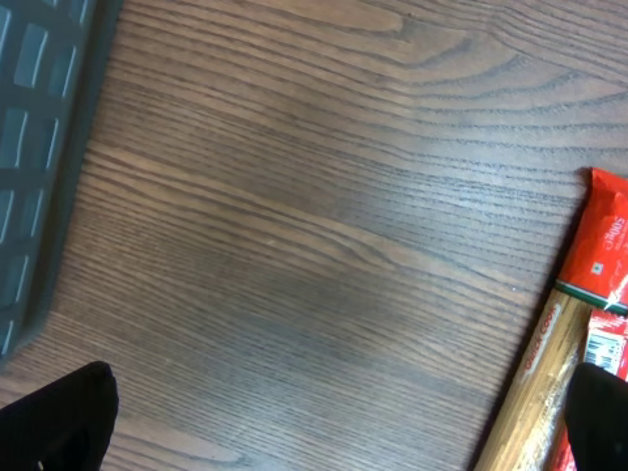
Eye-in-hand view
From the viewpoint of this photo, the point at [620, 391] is 0.074 m away.
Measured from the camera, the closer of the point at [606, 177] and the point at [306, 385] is the point at [606, 177].
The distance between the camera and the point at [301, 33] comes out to 0.243 m.
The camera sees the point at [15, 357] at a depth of 0.281 m.
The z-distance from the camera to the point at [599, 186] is 0.220 m.
